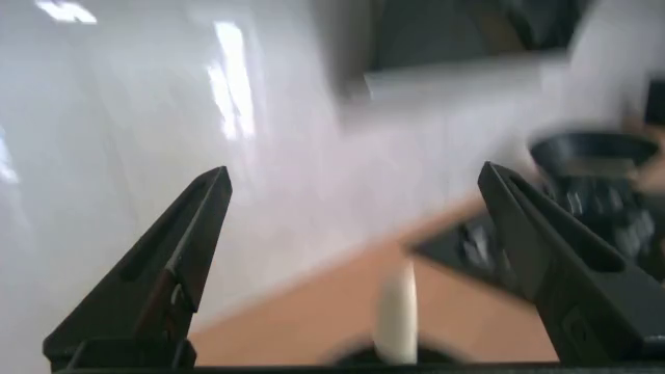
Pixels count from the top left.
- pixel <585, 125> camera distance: 143.0 centimetres.
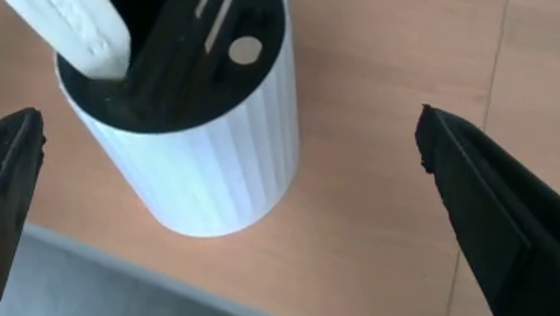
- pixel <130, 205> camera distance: 47.1 centimetres.
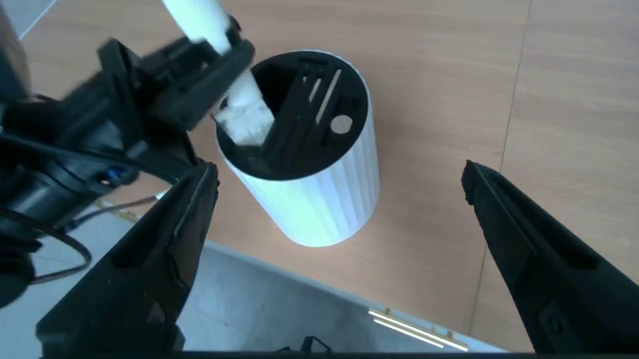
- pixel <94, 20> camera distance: 88.0 centimetres.
